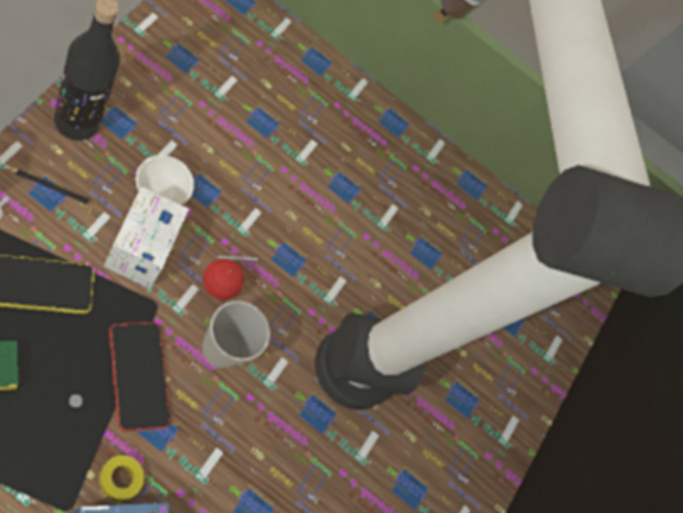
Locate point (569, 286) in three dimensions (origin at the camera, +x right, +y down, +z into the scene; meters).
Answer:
(0.222, 0.029, 0.923)

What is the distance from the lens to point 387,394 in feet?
4.512

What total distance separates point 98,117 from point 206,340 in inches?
15.15

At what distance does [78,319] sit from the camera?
1252mm

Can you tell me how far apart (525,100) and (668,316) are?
0.404 meters

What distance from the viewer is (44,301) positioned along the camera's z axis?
1.232 m

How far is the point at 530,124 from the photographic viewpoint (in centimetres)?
153.9

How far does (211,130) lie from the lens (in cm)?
146.2

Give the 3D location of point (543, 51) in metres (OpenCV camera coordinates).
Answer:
(0.225, -0.234, 1.049)

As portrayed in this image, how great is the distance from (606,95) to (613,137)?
6.3 cm

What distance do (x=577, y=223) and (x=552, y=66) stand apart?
0.249 metres

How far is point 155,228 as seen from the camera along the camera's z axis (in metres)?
1.257

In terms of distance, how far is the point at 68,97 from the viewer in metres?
1.255

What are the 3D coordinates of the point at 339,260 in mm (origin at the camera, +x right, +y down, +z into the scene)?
(-6, 7, 1470)

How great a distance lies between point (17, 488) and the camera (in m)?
1.135

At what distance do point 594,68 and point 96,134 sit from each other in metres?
0.764

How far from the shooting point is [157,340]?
1.282 m
